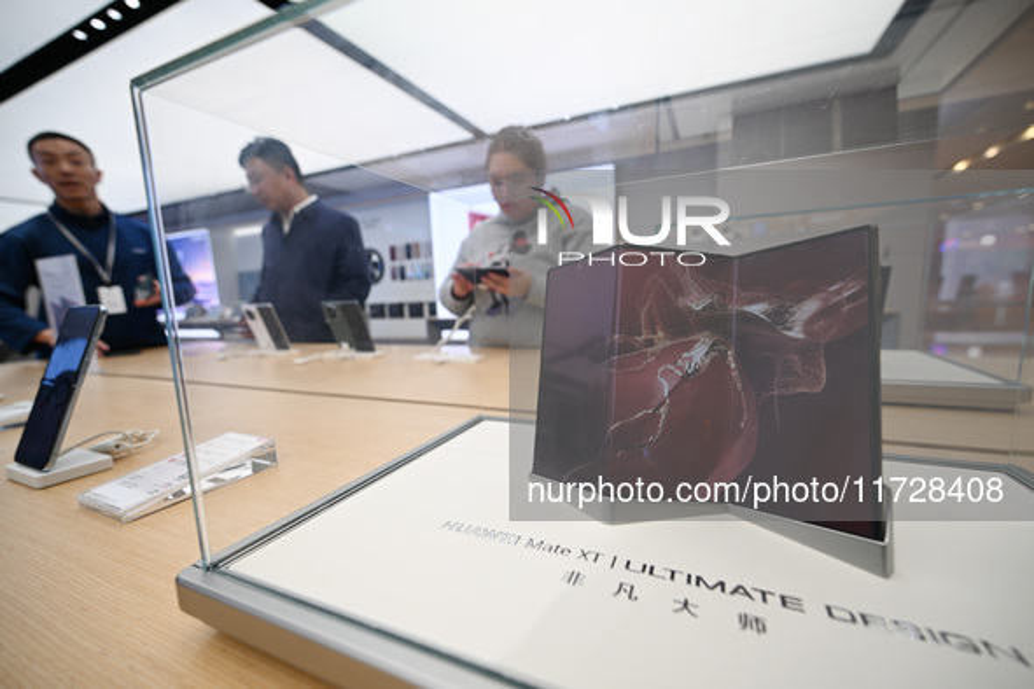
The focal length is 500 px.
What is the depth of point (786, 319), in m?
0.38
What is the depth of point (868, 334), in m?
0.36
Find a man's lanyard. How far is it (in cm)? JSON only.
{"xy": [86, 252], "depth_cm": 136.2}
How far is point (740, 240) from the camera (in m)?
0.40
